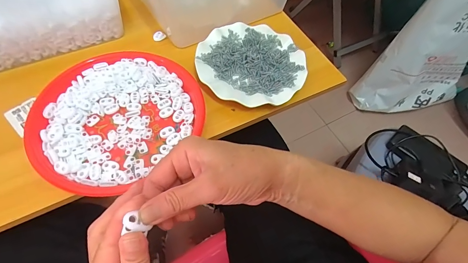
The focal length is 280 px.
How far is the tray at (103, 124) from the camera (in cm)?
41.5
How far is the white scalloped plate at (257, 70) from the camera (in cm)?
47.2
